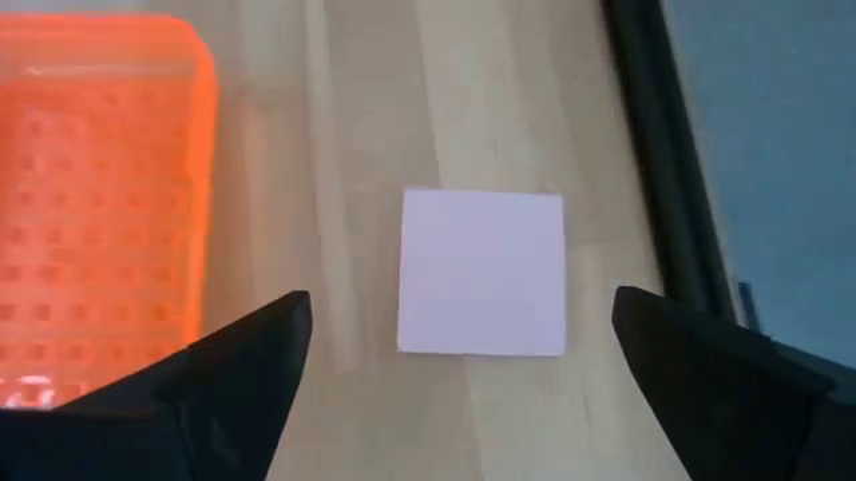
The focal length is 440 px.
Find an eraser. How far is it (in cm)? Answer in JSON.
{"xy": [483, 271], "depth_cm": 20.6}
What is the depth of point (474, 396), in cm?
19.8
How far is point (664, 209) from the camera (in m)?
0.208
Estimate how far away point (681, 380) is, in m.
0.084
